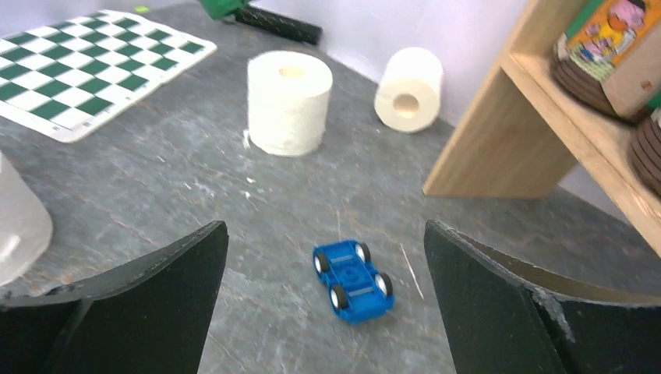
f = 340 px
Taking image rows numbered from the top, is the row of the blue toy car minus the row of the upright white roll seen at (x=289, y=102) positive or negative?
Answer: Positive.
If the upright white roll seen at (x=289, y=102) got shoved away from the wrapped roll seen at (x=600, y=47), would it move to the right from the camera's view?
Answer: No.
The arm must reach the wrapped roll seen at (x=600, y=47), starting from the blue toy car; which direction across the image is that, left or right?
Answer: Right.
Stretching a string straight from the camera to each, which of the wrapped roll seen at (x=600, y=47) or the upright white roll seen at (x=289, y=102) needs more string?
Answer: The upright white roll.
